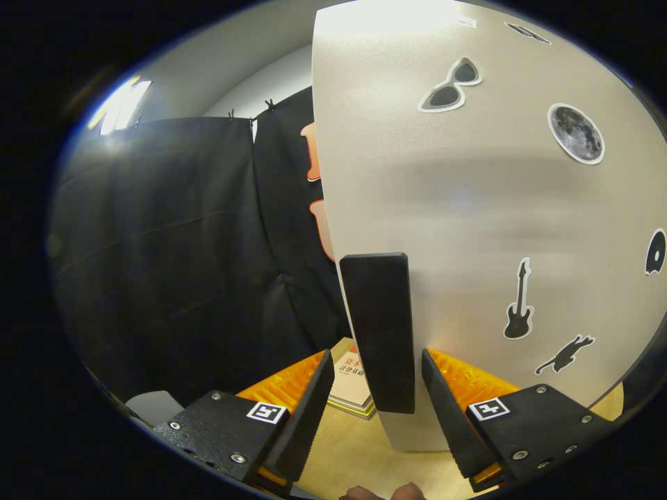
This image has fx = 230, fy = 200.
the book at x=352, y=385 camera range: 474 millimeters.
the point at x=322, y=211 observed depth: 885 millimeters.
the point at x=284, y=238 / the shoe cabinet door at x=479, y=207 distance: 986 millimeters.
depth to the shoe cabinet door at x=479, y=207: 100 millimeters.
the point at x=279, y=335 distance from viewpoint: 1040 millimeters.
